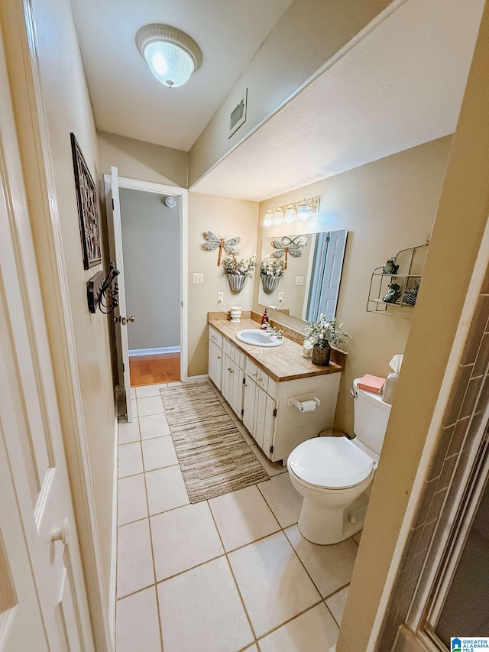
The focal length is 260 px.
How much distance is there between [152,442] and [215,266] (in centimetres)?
183

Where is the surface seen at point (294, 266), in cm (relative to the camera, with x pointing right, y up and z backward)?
(46, 55, -237)

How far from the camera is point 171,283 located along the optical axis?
383cm

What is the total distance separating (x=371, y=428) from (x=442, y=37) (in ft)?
5.22

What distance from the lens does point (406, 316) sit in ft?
4.77

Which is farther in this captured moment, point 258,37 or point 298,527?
point 298,527

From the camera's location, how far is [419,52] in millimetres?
793

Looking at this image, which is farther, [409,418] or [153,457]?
[153,457]

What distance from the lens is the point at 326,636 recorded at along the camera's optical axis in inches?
42.4

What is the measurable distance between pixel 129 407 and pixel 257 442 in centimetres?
117

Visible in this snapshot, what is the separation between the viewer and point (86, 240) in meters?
1.14

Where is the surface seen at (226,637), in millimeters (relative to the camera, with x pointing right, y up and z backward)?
(-74, -1289, -1057)

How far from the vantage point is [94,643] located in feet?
2.88

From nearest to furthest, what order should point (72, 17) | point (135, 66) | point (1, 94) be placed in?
point (1, 94)
point (72, 17)
point (135, 66)

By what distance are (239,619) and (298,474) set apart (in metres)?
0.63

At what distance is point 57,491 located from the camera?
0.62m

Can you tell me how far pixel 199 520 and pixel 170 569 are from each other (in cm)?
27

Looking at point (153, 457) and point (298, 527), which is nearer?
point (298, 527)

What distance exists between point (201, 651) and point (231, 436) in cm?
125

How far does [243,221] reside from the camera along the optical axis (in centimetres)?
284

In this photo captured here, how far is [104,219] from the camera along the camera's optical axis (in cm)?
233

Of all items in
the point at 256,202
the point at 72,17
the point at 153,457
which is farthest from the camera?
the point at 256,202

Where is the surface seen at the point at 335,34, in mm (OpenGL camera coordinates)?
(289, 931, -815)
